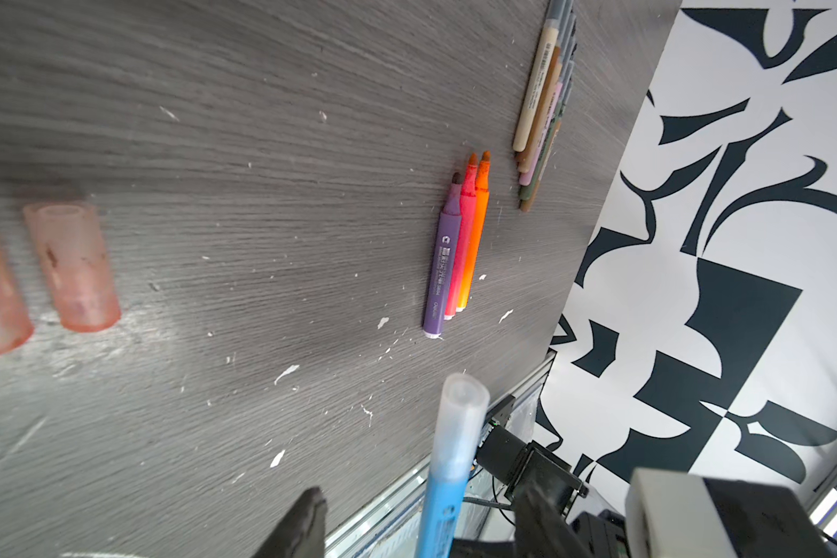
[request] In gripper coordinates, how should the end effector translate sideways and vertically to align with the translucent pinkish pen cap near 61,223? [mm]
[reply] left: 98, then up: 63
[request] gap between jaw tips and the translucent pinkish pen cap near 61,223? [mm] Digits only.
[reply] 122
